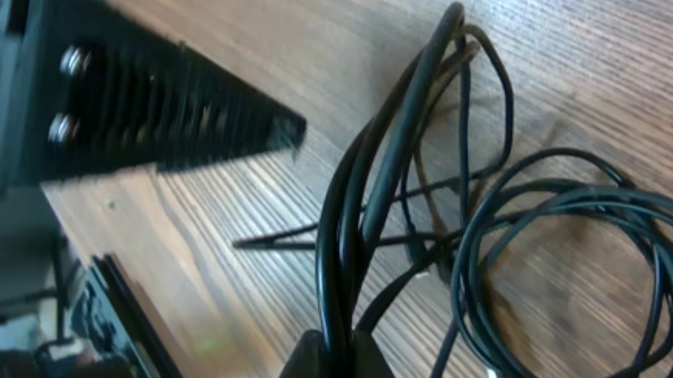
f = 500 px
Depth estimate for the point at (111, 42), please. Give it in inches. 6.3 in
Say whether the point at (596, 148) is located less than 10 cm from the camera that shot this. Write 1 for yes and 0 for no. 0
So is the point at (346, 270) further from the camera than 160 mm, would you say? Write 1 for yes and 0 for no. 0
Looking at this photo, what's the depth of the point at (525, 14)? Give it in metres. 0.231 m
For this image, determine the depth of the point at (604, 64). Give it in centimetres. 21.0 cm
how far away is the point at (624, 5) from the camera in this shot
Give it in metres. 0.203 m
